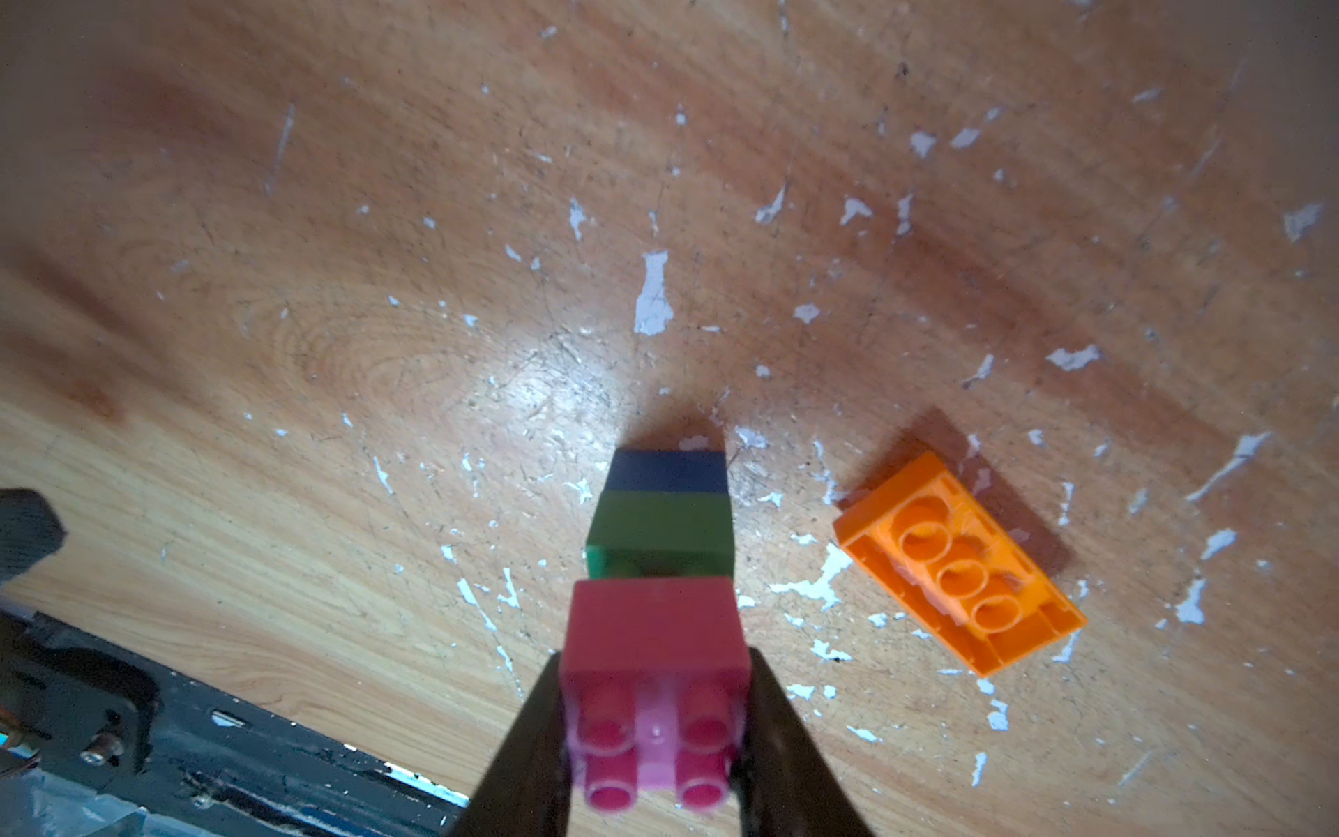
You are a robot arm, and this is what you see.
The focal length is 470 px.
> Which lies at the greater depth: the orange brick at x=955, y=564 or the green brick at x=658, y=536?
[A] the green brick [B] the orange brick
[B] the orange brick
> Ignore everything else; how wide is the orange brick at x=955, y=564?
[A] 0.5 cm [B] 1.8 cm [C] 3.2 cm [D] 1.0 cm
[C] 3.2 cm
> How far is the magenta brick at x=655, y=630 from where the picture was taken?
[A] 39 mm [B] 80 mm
[B] 80 mm
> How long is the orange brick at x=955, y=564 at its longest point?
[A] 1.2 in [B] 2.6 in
[B] 2.6 in
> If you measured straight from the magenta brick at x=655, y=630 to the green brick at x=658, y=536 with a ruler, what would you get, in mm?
22 mm
